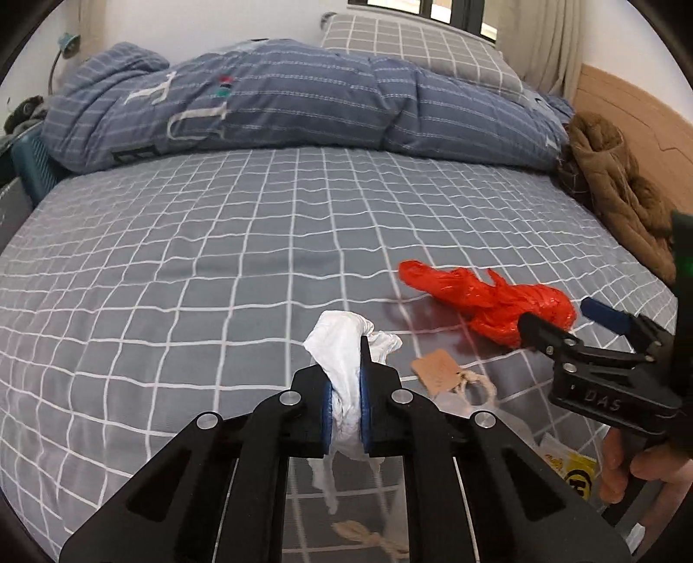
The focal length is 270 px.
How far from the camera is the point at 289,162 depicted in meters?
0.447

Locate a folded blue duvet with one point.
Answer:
[277,108]

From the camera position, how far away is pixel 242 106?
414 millimetres

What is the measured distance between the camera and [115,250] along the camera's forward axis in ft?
0.823

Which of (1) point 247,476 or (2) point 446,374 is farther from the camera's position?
(2) point 446,374

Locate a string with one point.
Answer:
(489,385)

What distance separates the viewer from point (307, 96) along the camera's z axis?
1.363ft

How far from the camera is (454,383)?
172mm

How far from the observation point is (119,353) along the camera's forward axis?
0.512 feet

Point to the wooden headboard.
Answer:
(641,112)

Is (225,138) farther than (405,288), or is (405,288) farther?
(225,138)

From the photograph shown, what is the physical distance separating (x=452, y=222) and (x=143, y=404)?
0.402 m

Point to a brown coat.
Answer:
(615,186)

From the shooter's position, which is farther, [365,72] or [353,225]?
[365,72]

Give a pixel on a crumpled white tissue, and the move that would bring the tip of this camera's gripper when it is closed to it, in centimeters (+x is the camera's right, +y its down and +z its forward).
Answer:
(338, 342), offset (-0.2, -1.3, -3.1)

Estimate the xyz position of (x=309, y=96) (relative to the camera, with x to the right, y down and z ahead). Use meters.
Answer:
(-0.066, -0.359, 0.416)

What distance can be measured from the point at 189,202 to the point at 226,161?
6.53 inches

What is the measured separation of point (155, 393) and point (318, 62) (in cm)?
58.4

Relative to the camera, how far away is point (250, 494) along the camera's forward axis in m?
0.039

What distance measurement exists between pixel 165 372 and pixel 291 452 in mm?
152

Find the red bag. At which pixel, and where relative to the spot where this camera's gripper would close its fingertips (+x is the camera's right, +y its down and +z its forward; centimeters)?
(489,299), offset (10.8, -2.4, 4.5)

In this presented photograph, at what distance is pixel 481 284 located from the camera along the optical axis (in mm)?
178

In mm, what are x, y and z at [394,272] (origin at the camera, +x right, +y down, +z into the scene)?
(50, -12, 257)
